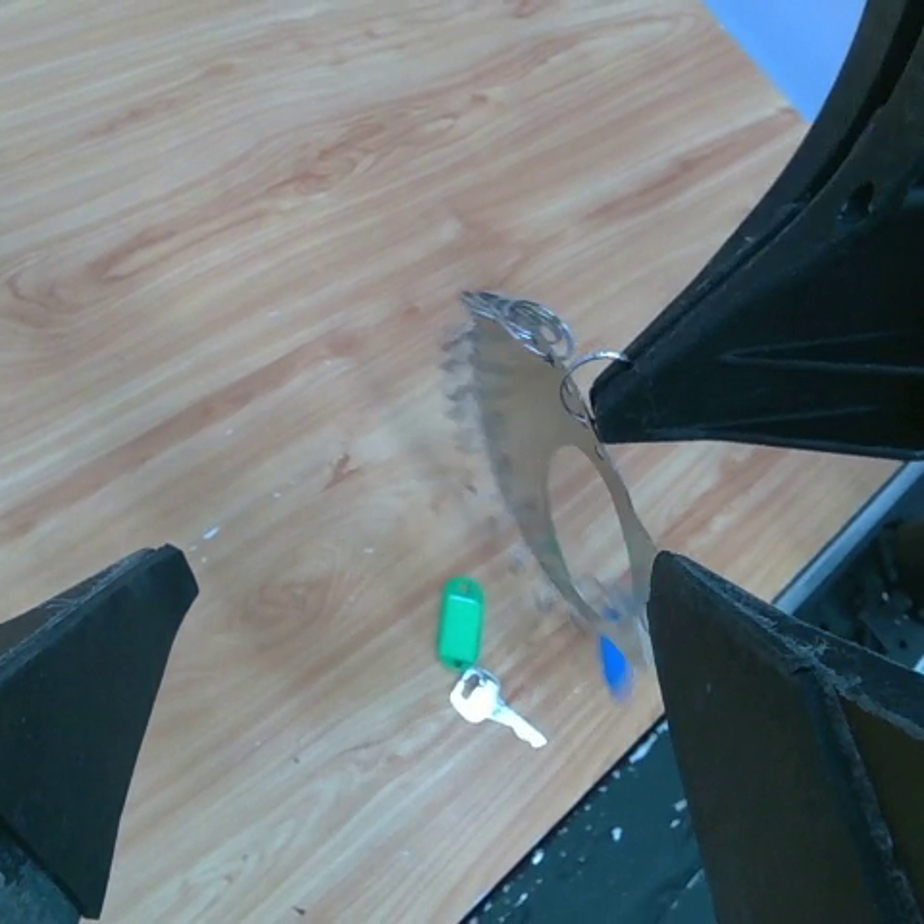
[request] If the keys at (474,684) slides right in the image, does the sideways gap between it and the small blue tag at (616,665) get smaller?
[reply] yes
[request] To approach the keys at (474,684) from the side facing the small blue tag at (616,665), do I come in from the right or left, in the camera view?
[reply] right
